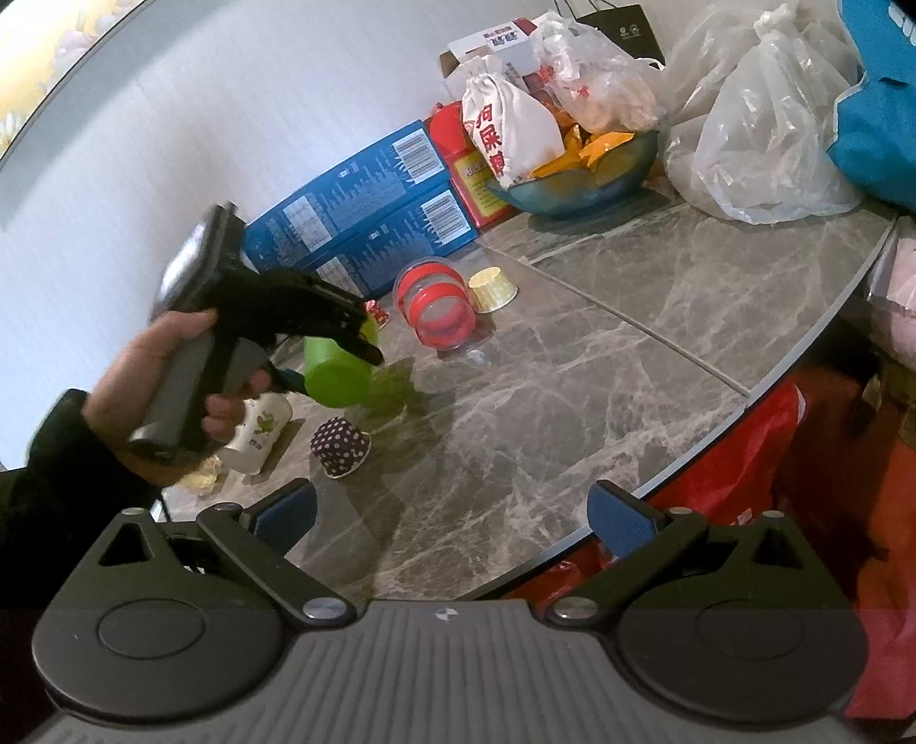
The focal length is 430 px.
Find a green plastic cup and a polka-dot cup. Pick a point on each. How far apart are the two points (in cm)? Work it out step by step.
Green plastic cup: at (338, 380), depth ≈ 33.6 cm
Polka-dot cup: at (342, 448), depth ≈ 31.7 cm
Difference in the image plane ≈ 5.2 cm
Depth difference = 33.6 - 31.7 = 1.9 cm
Total distance = √(difference in the image plane² + depth difference²) = √(5.2² + 1.9²) = 5.5 cm
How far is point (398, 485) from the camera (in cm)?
28.3
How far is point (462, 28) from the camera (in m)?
0.652
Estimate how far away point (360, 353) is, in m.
0.308
